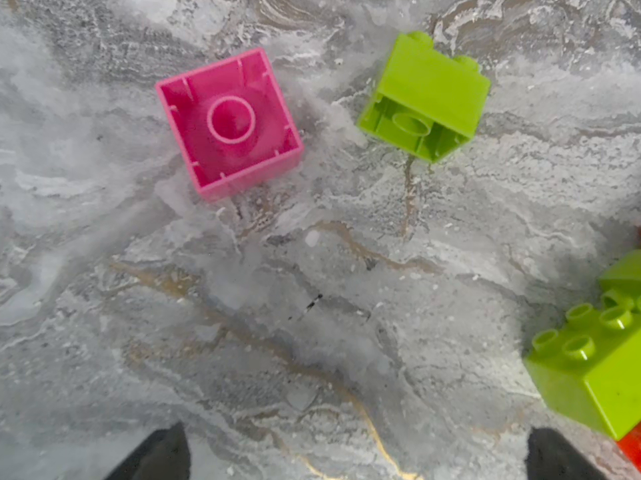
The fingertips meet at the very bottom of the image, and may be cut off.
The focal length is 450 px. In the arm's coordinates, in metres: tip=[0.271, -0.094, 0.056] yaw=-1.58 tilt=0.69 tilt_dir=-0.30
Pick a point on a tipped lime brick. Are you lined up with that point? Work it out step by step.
Tipped lime brick: pixel (423, 100)
Spot straight below the gripper: (322, 403)
Error right in the picture: about 0.023 m
Error up in the picture: about 0.083 m
Picture right, in the arm's axes = (cos(yaw), sin(yaw)) = (cos(-1.58), sin(-1.58)) = (-0.009, -1.000)
Picture up, in the arm's axes = (-sin(yaw), cos(yaw)) = (1.000, -0.009)
Move = error right * picture right + error up * picture up = 0.023 * (-0.009, -1.000) + 0.083 * (1.000, -0.009) = (0.083, -0.024) m
Goal = tip + move = (0.271, -0.094) + (0.083, -0.024) = (0.354, -0.118) m
Distance to move = sqrt(0.083^2 + (-0.024)^2) = 0.086 m
Lined up (within 0.02 m)? 0.086 >= 0.02, so no
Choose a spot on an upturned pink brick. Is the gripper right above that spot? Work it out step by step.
Upturned pink brick: pixel (228, 123)
Spot straight below the gripper: (322, 403)
Error right in the picture: about -0.031 m
Error up in the picture: about 0.078 m
Picture right, in the arm's axes = (cos(yaw), sin(yaw)) = (cos(-1.58), sin(-1.58)) = (-0.009, -1.000)
Picture up, in the arm's axes = (-sin(yaw), cos(yaw)) = (1.000, -0.009)
Move = error right * picture right + error up * picture up = -0.031 * (-0.009, -1.000) + 0.078 * (1.000, -0.009) = (0.078, 0.030) m
Goal = tip + move = (0.271, -0.094) + (0.078, 0.030) = (0.349, -0.064) m
Distance to move = sqrt(0.078^2 + 0.030^2) = 0.084 m
Lined up (within 0.02 m)? 0.084 >= 0.02, so no
